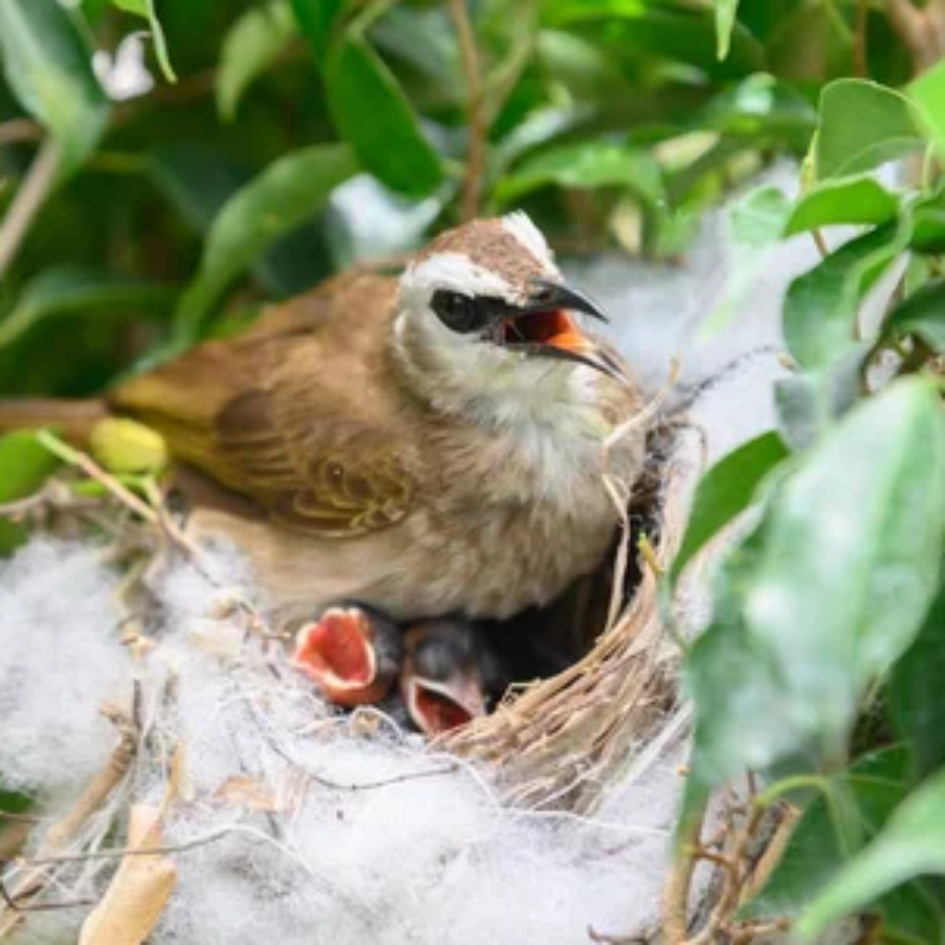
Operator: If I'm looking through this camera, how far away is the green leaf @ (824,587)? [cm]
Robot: 43.3 cm.
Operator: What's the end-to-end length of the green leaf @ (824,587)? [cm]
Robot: 6.8 cm.
